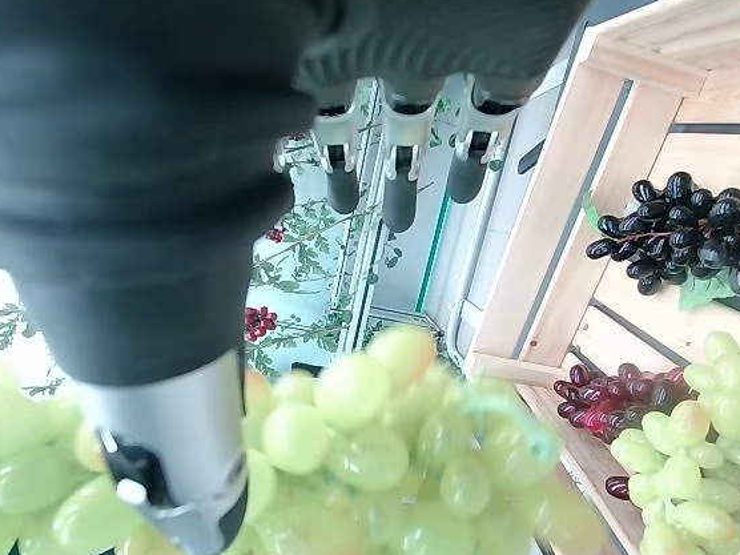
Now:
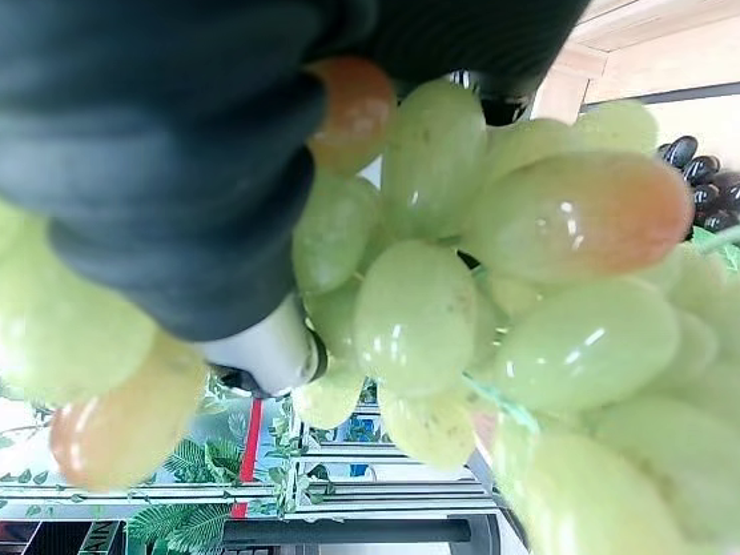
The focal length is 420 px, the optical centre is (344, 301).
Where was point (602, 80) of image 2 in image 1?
[698, 100]
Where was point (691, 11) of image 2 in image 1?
out of view
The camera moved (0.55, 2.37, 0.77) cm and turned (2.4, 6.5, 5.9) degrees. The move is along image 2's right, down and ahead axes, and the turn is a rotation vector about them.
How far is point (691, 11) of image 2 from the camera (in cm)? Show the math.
Same point in image 1: out of view, so can't triangulate
Depth by eye ≈ 34.2 cm
